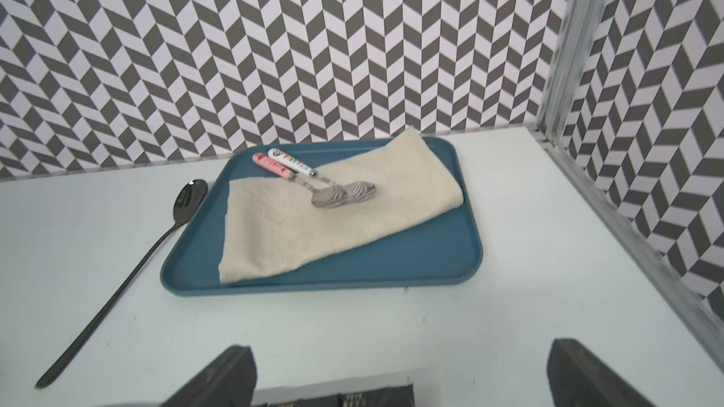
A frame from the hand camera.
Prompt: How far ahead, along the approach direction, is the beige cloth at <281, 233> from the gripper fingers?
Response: ~19.0 centimeters.

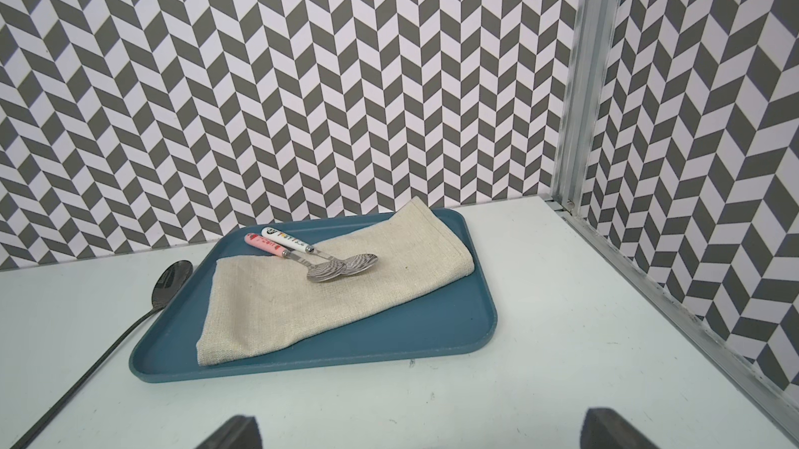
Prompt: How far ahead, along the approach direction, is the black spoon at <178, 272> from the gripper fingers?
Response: ~23.9 centimeters.

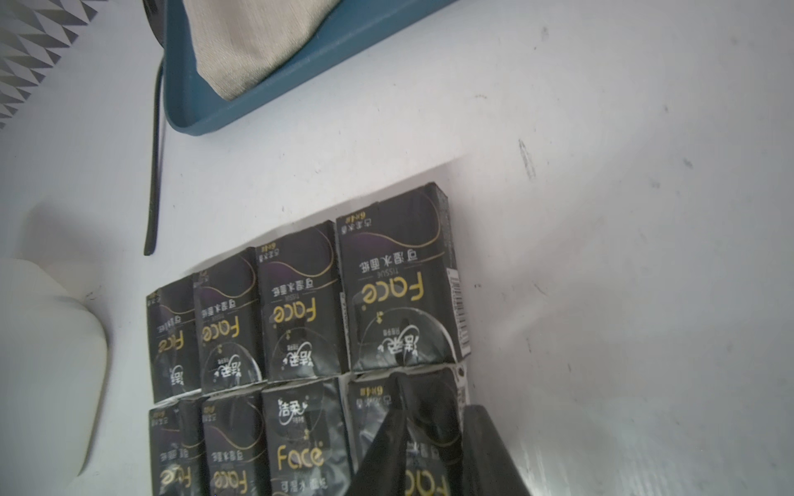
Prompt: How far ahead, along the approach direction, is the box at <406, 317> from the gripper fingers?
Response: ~1.9 centimeters.

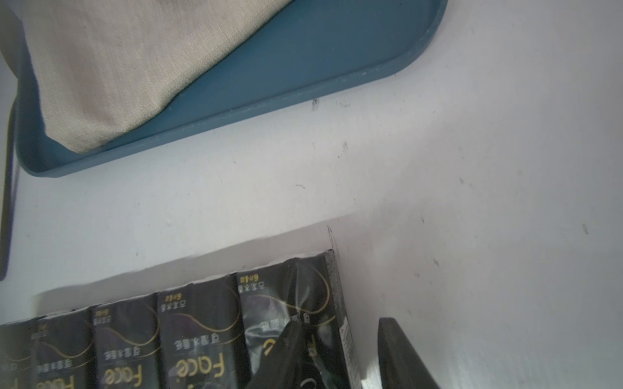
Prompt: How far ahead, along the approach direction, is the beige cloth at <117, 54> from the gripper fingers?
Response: ~10.3 centimeters.

